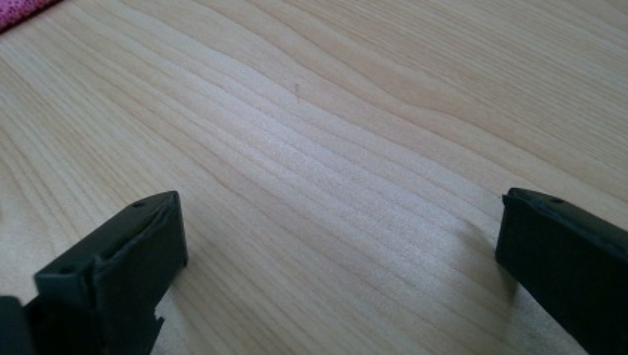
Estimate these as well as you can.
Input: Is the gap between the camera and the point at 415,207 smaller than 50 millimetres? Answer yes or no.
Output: no
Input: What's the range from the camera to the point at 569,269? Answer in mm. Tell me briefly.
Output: The distance from the camera to the point at 569,269 is 65 millimetres.
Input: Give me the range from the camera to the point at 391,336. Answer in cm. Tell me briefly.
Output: The point at 391,336 lies at roughly 9.0 centimetres from the camera.
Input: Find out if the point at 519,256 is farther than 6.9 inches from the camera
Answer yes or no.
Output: no
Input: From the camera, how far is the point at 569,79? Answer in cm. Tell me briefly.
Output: From where the picture was taken, the point at 569,79 is about 13.1 centimetres away.
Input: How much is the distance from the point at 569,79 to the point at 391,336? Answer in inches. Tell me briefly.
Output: The straight-line distance between the point at 569,79 and the point at 391,336 is 5.0 inches.
